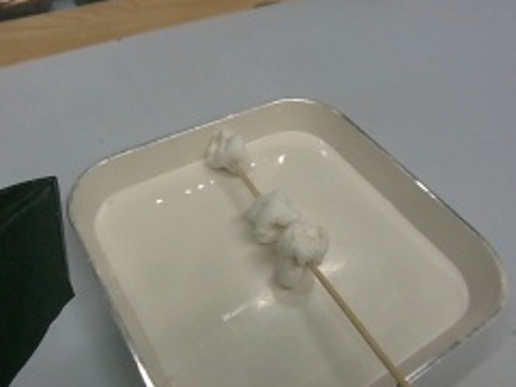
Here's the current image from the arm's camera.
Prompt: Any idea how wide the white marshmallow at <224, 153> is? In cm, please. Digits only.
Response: 2.1

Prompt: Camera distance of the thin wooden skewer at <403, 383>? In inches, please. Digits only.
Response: 6.4

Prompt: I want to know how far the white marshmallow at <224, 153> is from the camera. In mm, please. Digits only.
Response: 248

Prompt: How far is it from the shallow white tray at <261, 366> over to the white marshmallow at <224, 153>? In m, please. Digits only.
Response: 0.112

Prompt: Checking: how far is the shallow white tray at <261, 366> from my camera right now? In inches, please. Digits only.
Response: 7.0

